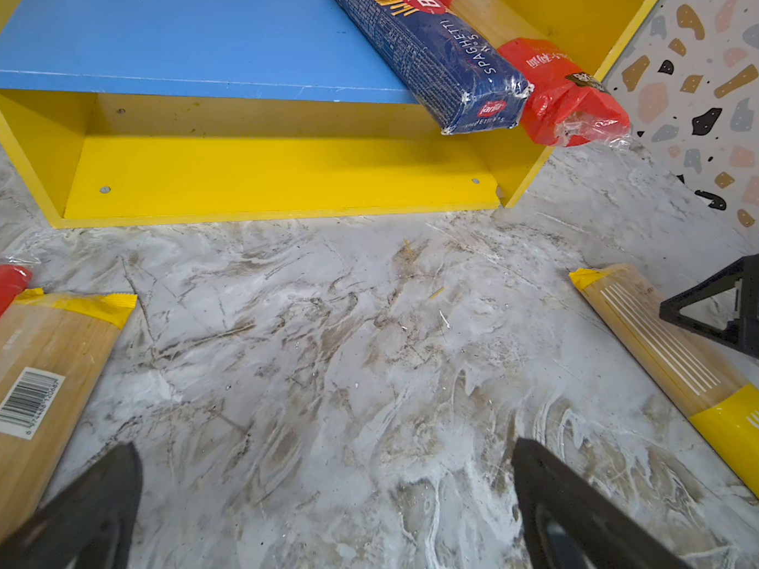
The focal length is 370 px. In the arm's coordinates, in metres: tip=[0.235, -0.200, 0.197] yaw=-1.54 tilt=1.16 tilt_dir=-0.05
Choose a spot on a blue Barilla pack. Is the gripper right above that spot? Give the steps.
Blue Barilla pack: pixel (473, 92)
Where the gripper would land: (275, 540)
Offset right in the image ≈ 0.108 m
Offset up in the image ≈ 0.224 m
Image right, in the arm's axes = (cos(yaw), sin(yaw)) = (cos(-1.54), sin(-1.54)) = (0.031, -1.000)
Image up, in the arm's axes = (-sin(yaw), cos(yaw)) = (1.000, 0.031)
Move = offset right · image right + offset up · image up = 0.108 · (0.031, -1.000) + 0.224 · (1.000, 0.031) = (0.227, -0.101) m
Target = tip + move = (0.235, -0.200) + (0.227, -0.101) = (0.462, -0.301) m
Length of the move = √(0.227² + (-0.101)²) = 0.248 m
Lined up (within 0.02 m)? 0.248 ≥ 0.02, so no
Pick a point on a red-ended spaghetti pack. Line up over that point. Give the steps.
Red-ended spaghetti pack: pixel (572, 112)
Where the gripper would land: (275, 540)
Offset right in the image ≈ 0.196 m
Offset up in the image ≈ 0.237 m
Image right, in the arm's axes = (cos(yaw), sin(yaw)) = (cos(-1.54), sin(-1.54)) = (0.031, -1.000)
Image up, in the arm's axes = (-sin(yaw), cos(yaw)) = (1.000, 0.031)
Move = offset right · image right + offset up · image up = 0.196 · (0.031, -1.000) + 0.237 · (1.000, 0.031) = (0.243, -0.189) m
Target = tip + move = (0.235, -0.200) + (0.243, -0.189) = (0.478, -0.389) m
Length of the move = √(0.243² + (-0.189)²) = 0.308 m
Already lined up (within 0.02 m)? 0.308 ≥ 0.02, so no
